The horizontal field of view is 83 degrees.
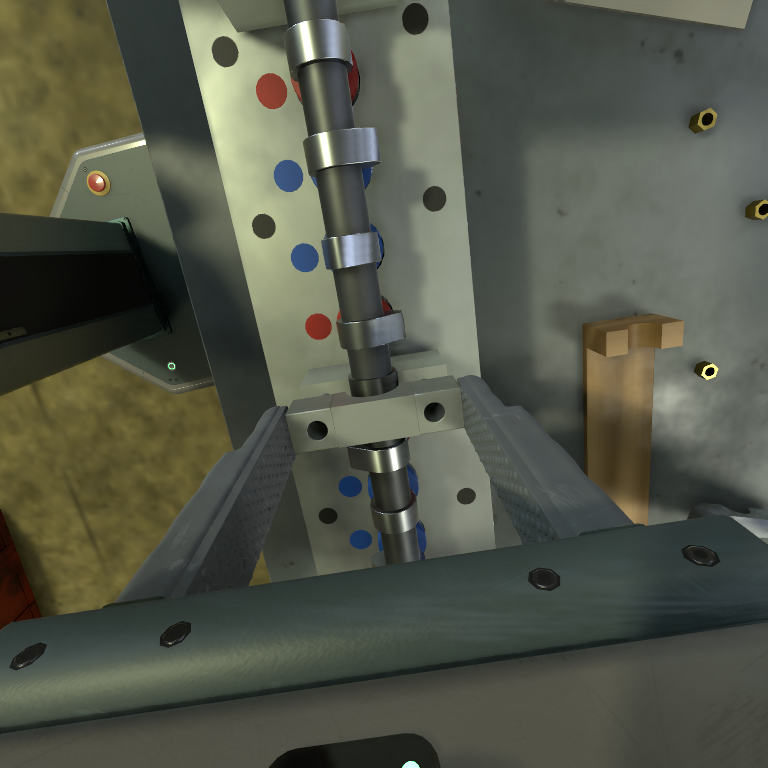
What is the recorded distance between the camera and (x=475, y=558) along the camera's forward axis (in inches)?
2.90

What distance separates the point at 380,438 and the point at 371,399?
1.9 centimetres

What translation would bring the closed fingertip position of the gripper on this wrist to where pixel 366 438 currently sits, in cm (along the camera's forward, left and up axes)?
(-0.8, 0.4, -1.1)

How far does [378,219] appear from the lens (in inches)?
9.52

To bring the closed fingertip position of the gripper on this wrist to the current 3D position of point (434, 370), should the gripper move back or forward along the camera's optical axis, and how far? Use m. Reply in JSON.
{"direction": "forward", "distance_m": 0.025}

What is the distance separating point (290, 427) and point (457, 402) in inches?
3.01

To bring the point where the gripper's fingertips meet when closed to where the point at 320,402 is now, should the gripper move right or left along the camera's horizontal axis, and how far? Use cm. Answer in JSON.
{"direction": "left", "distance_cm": 2.6}

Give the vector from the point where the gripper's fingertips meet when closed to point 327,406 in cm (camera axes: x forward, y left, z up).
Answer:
(-1.1, 2.2, 0.4)

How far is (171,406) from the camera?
132.3 centimetres

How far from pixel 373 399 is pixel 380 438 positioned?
0.019 meters

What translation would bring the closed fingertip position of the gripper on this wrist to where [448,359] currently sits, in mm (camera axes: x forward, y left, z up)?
(59, -44, 30)

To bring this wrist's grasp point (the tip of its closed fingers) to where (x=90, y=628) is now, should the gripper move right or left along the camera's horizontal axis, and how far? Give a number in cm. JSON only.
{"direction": "left", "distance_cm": 4.5}

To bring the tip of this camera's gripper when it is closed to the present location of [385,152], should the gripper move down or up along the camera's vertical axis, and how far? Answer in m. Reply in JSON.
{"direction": "up", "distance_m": 0.139}

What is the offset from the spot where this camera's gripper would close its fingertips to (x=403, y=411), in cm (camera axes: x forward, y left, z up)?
(-1.2, -1.3, 0.2)

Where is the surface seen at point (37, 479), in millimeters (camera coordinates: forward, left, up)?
(1388, 1110, -306)

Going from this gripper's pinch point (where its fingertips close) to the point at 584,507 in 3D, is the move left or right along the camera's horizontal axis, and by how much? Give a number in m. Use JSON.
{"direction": "right", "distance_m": 0.049}

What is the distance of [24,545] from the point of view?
1.462m

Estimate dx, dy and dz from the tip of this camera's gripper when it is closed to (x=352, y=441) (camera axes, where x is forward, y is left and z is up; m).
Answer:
(-0.008, 0.011, -0.012)

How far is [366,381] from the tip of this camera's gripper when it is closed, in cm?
2.2

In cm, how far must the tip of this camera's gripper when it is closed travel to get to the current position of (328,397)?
2.4
